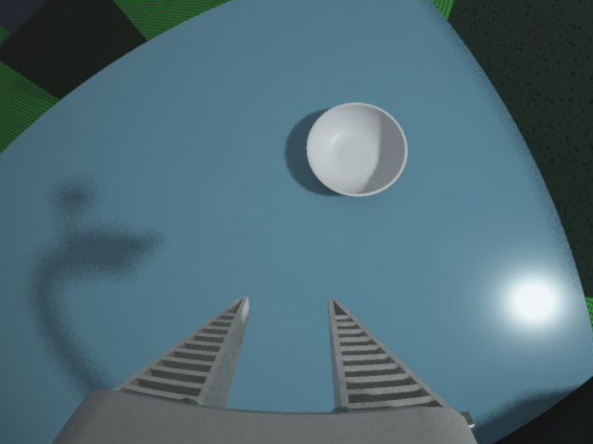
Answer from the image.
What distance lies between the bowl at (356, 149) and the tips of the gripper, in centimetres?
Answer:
~31.9 cm
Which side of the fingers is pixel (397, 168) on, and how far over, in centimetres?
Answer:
12.1 cm to the right
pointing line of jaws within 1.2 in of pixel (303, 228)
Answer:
no
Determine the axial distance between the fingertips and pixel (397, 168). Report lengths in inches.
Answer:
~10.4 in
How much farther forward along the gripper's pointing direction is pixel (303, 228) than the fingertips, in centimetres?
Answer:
~27.2 cm
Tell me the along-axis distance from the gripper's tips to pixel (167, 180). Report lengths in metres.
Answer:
~0.321 m
